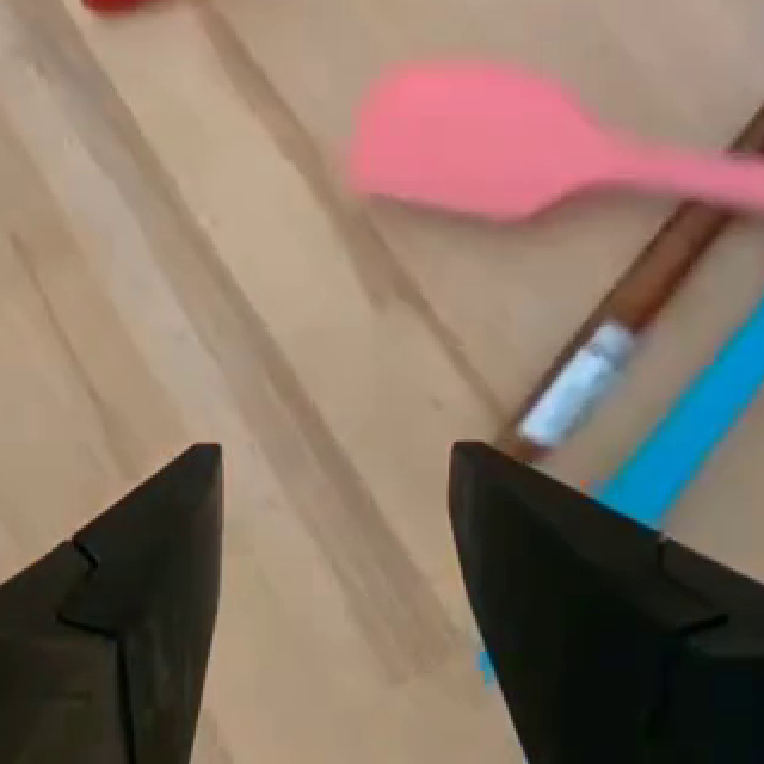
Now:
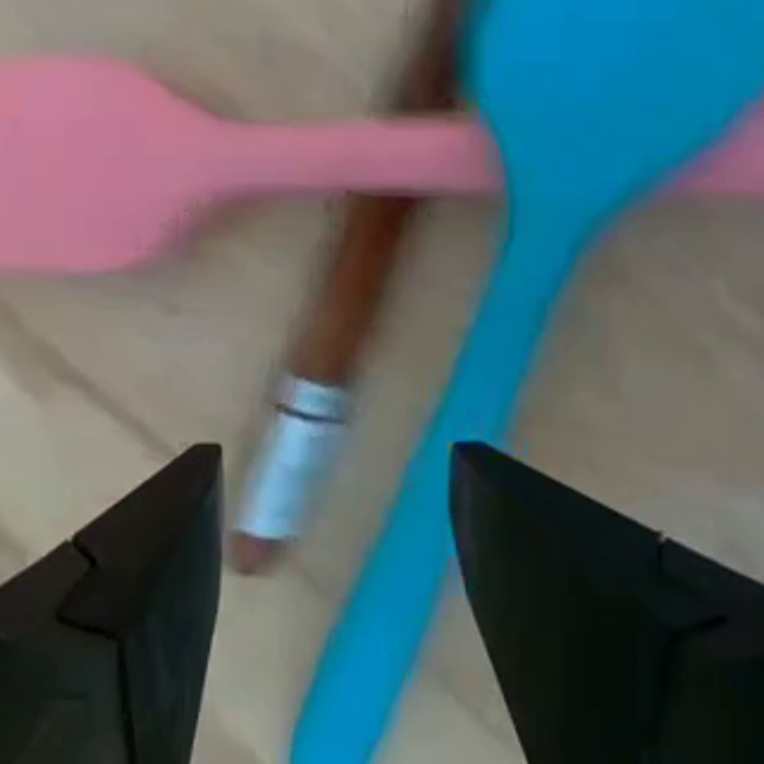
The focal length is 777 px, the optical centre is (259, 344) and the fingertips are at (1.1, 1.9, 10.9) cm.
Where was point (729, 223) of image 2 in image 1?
out of view
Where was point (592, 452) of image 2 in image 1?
out of view
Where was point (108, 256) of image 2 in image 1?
[497, 210]
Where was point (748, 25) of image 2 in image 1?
out of view
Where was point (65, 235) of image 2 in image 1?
[464, 190]
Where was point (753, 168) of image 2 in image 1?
out of view
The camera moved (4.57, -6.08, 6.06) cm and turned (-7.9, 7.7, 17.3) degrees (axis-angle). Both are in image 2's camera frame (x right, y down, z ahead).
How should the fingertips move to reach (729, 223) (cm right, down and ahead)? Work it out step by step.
Same point in image 1: out of view, so can't triangulate
Estimated depth ~ 12.3 cm
Right of the camera = (x - centre x) * depth / focal length = (729 - 259) * 12.3 / 777 = 7.4 cm
Down from the camera = (y - centre y) * depth / focal length = (223 - 344) * 12.3 / 777 = -1.9 cm
Offset = (right, down, depth) - fingertips = (7.4, -1.9, 12.3) - (1.1, 1.9, 10.9) = (6.3, -3.8, 1.4) cm
Is that point where the fingertips would close? no
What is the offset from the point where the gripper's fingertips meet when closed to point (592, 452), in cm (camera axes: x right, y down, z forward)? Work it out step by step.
Same point in image 1: out of view, so can't triangulate
Estimated depth ~ 13.8 cm
Right of the camera = (x - centre x) * depth / focal length = (592 - 259) * 13.8 / 777 = 5.9 cm
Down from the camera = (y - centre y) * depth / focal length = (452 - 344) * 13.8 / 777 = 1.9 cm
Offset = (right, down, depth) - fingertips = (5.9, 1.9, 13.8) - (1.1, 1.9, 10.9) = (4.8, 0.0, 2.9) cm
Is that point where the fingertips would close? no
